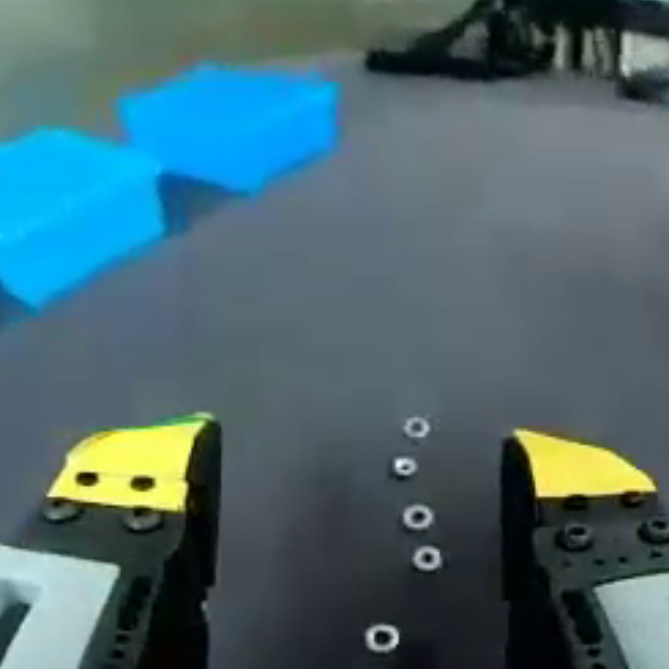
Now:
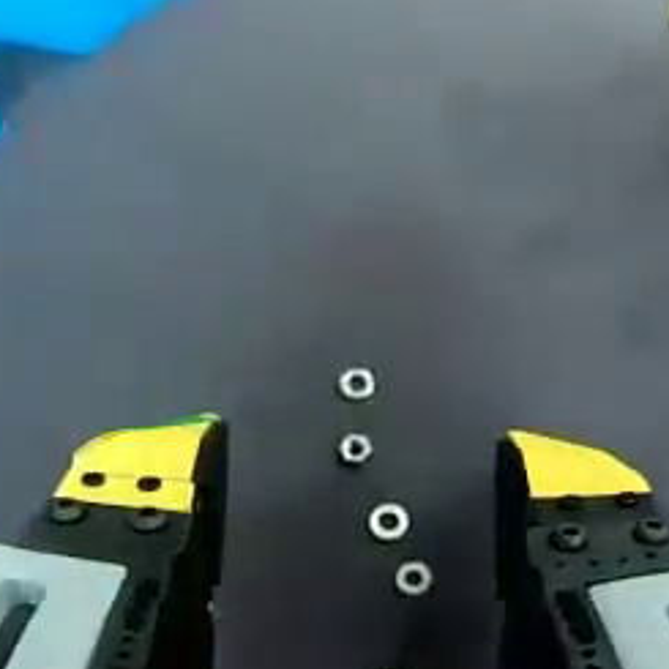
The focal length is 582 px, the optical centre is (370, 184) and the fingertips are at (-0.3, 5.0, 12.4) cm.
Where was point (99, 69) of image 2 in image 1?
[253, 205]
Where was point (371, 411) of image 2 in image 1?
[424, 449]
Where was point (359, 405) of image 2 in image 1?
[415, 443]
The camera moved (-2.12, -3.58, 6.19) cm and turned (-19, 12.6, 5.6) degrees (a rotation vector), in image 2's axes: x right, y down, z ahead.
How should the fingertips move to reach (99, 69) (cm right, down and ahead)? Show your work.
In image 1: (253, 205)
Lens distortion: too large to triangulate
Estimated depth ≈ 29.1 cm
Right of the camera ≈ -14.9 cm
Down from the camera ≈ -6.3 cm
From the fingertips = (right, down, depth) - fingertips = (-14.9, -6.3, 29.1) - (-0.3, 5.0, 12.4) = (-14.6, -11.3, 16.7) cm
If I closed now, would that point be between the fingertips? no
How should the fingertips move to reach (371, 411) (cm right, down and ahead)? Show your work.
In image 1: (424, 449)
Lens distortion: too large to triangulate
Estimated depth ≈ 15.7 cm
Right of the camera ≈ 0.0 cm
Down from the camera ≈ 6.5 cm
From the fingertips = (right, down, depth) - fingertips = (0.0, 6.5, 15.7) - (-0.3, 5.0, 12.4) = (0.3, 1.5, 3.3) cm
If I closed now, would that point be between the fingertips? no
